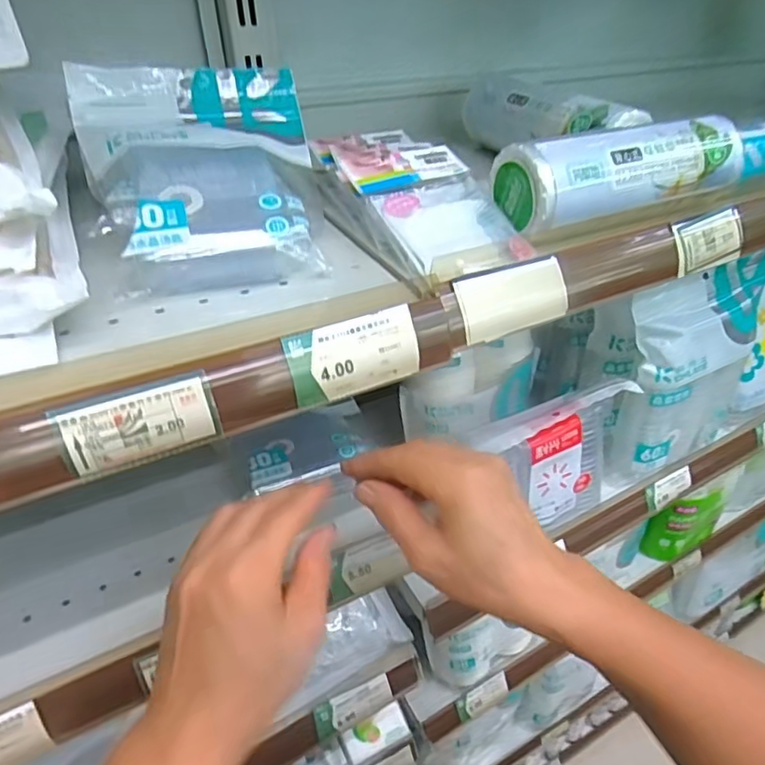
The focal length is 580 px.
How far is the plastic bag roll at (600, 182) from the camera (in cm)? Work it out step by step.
Edges: (493, 198), (739, 134)
True size ~ 17.3 cm
Size in the image = sqrt((739 - 493)**2 + (198 - 134)**2) = 254 px
Distance from the camera = focal length * true size / size in the image = 580 * 17.3 / 254 = 39.5 cm
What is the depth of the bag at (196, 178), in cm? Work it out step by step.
Edges: (84, 175), (313, 176)
True size ~ 13.7 cm
Size in the image = sqrt((313 - 84)**2 + (176 - 175)**2) = 229 px
Distance from the camera = focal length * true size / size in the image = 580 * 13.7 / 229 = 34.7 cm
